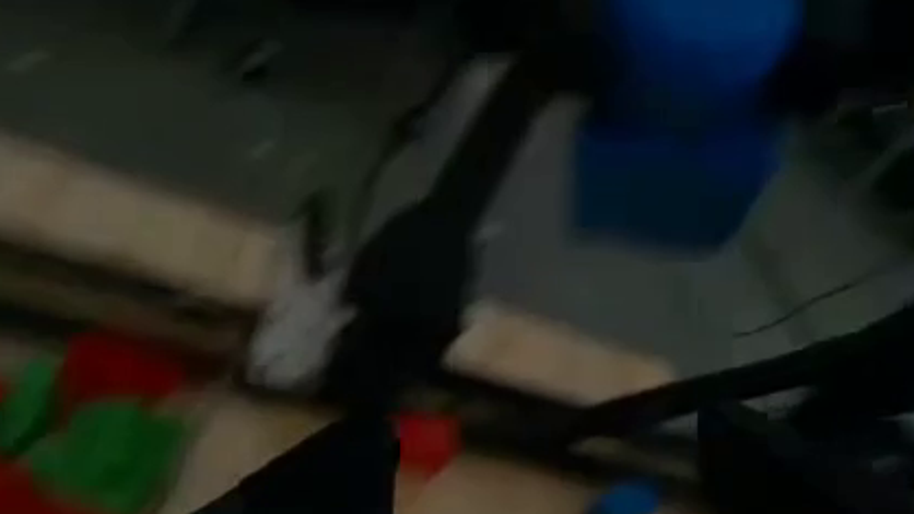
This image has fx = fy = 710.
Q1. How far away along the pointing direction is the red block near (116,368) from the gripper fingertips?
1) 11.5 in
2) 5.3 in
A1. 1) 11.5 in

Q2. Say whether the red block near (116,368) is left of the gripper.
1) Yes
2) No
A2. 1) Yes

